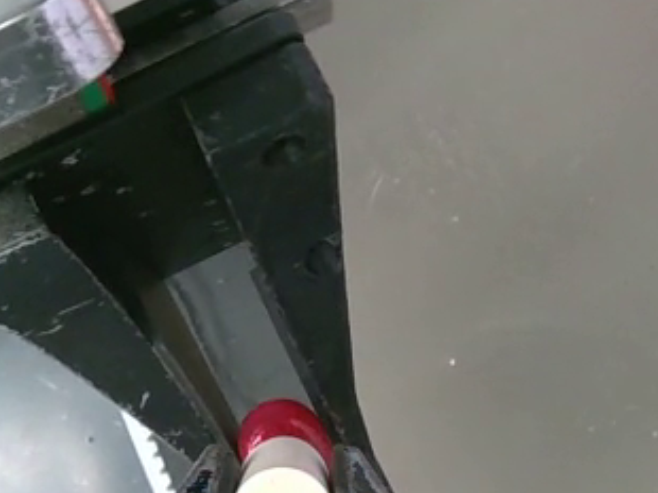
point column 453, row 45 range from camera (cm): 49.7
estimated 3D distance, point column 24, row 66 to point column 637, row 79 (cm): 42.1
more remote of point column 24, row 66 and point column 637, row 79: point column 637, row 79
camera depth of point column 465, row 430 (cm): 43.2
point column 56, row 296 z-depth (cm): 14.2
